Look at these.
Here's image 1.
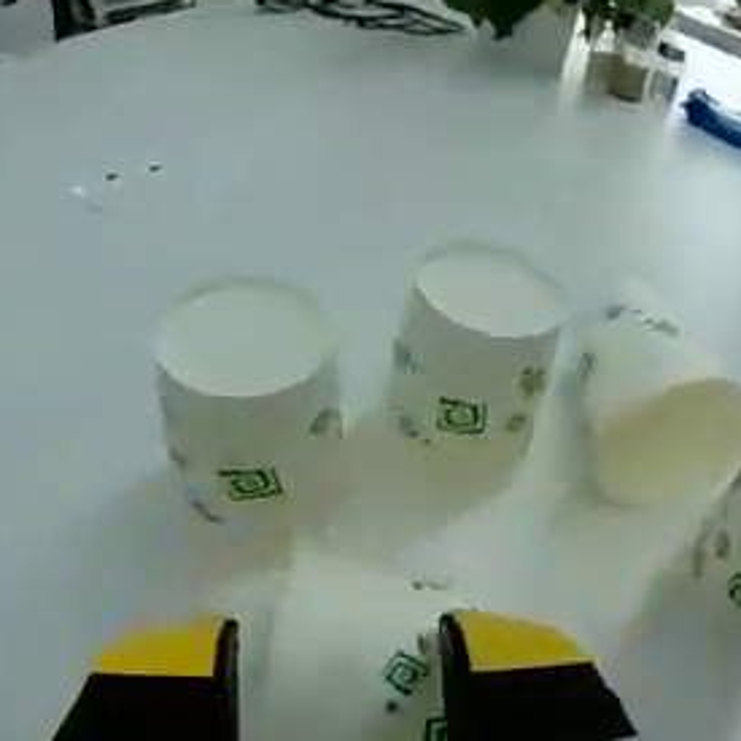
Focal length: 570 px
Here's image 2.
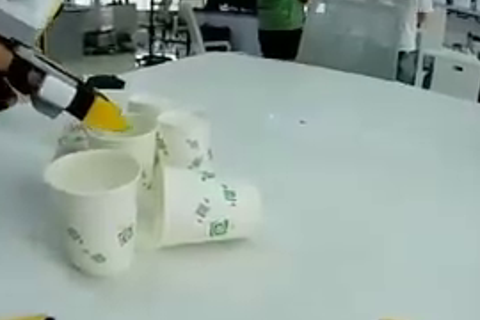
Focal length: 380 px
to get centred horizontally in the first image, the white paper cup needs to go left.
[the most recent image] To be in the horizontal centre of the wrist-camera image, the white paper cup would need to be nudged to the right.
